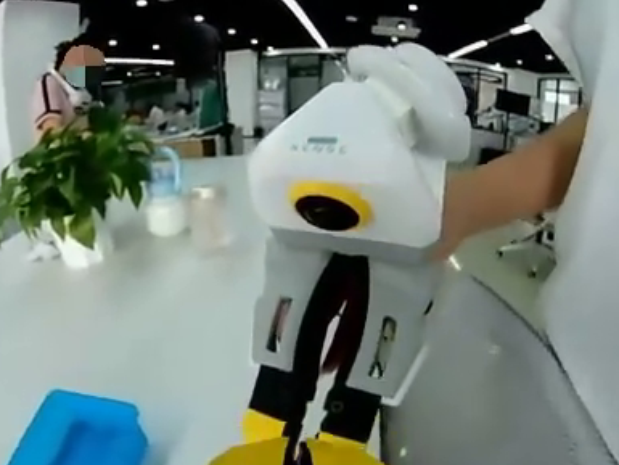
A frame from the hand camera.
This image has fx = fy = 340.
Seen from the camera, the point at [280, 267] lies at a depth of 0.160 meters.
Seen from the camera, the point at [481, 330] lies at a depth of 0.266 meters.
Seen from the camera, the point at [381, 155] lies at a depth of 0.097 meters.
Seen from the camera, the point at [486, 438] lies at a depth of 0.216 meters.
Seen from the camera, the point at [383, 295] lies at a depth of 0.142 meters.
